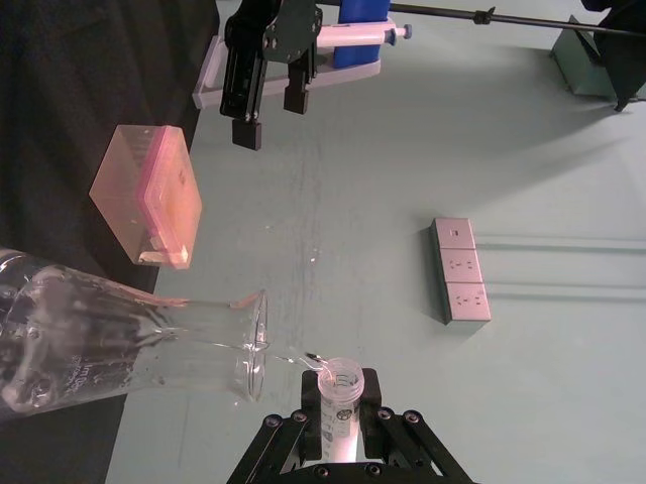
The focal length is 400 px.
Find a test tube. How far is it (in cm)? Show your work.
Location: (341, 375)
Opposite edges: (321, 410), (358, 410)
Size in pixels = 358 - 321 = 37 px
True size ≈ 1.4 cm
Distance = focal length * true size / size in pixels = 400 * 1.4 / 37 = 15.1 cm
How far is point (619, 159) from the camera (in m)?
1.127
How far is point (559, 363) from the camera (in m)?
0.809
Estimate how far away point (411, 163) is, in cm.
105.1
